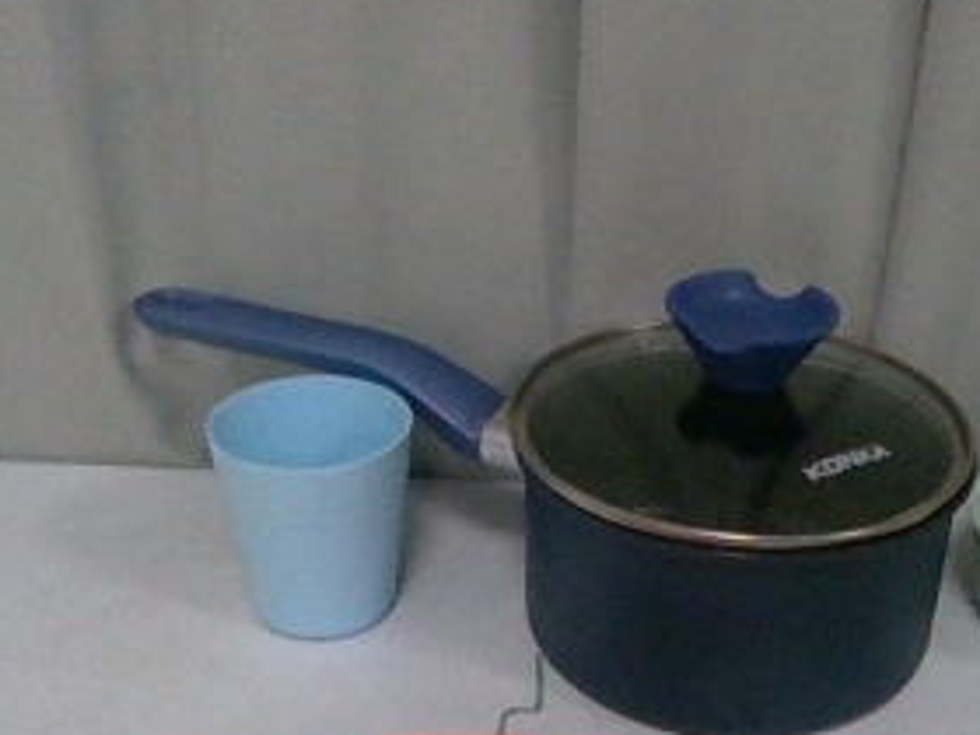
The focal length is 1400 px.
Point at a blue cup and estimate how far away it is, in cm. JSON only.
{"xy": [295, 481], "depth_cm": 50.2}
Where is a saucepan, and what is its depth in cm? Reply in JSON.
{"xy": [694, 547], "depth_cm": 46.1}
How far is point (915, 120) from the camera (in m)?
0.54
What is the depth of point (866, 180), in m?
0.55
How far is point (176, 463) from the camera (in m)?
0.66
